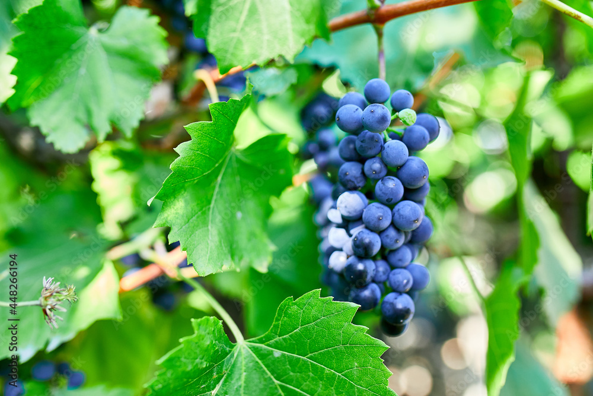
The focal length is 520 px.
camera range to pixel (22, 334) (inches) = 11.5
camera range to the large serrated green leaf near (224, 193) (inches) = 10.9
camera range to the leaf stem near (216, 307) (inches) = 11.2
camera range to the dried flower cluster near (55, 300) (inches) = 10.3
camera range to the bunch of blue grapes near (377, 205) (inches) = 10.1
camera range to pixel (315, 78) (inches) = 15.2
